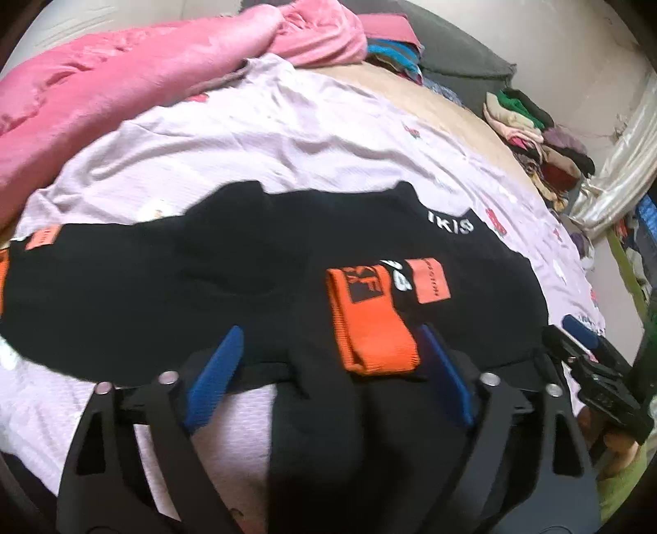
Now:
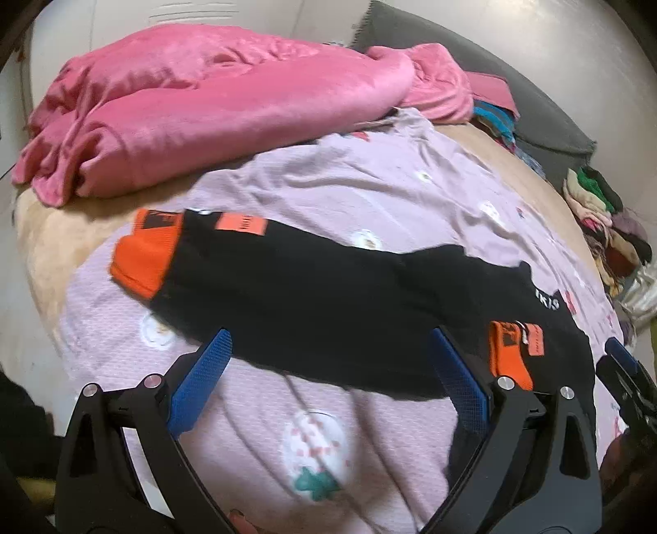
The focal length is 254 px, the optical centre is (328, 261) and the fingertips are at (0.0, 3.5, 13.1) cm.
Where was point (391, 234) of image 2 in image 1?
[188, 194]
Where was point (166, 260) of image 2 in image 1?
[0, 292]
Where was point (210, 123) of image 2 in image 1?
[21, 155]
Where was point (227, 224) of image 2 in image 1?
[32, 243]
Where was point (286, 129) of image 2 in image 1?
[95, 125]
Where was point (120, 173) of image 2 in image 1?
out of view
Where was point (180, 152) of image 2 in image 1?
[8, 191]
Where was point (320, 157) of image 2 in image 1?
[124, 139]
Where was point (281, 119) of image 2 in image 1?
[86, 117]
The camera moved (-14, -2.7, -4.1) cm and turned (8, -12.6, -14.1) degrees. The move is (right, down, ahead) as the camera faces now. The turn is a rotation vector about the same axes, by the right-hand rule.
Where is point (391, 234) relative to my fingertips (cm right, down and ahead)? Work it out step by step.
Same point in image 1: (188, 194)
Lens distortion: too large to triangulate
Depth ≈ 28.0 cm
Right of the camera ≈ 7.2 cm
Down from the camera ≈ -3.1 cm
From the fingertips = (right, down, depth) − fingertips = (7.2, -3.1, 28.0) − (0.0, 3.5, 13.1) = (7.2, -6.6, 14.9) cm
Is that point where the fingertips would close? no
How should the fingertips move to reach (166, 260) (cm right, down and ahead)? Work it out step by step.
Same point in image 1: (0, 292)
Lens distortion: too large to triangulate
Depth ≈ 16.5 cm
Right of the camera ≈ -12.3 cm
Down from the camera ≈ -0.1 cm
From the fingertips = (right, down, depth) − fingertips = (-12.3, -0.1, 16.5) − (0.0, 3.5, 13.1) = (-12.3, -3.6, 3.4) cm
Is that point where the fingertips would close? no
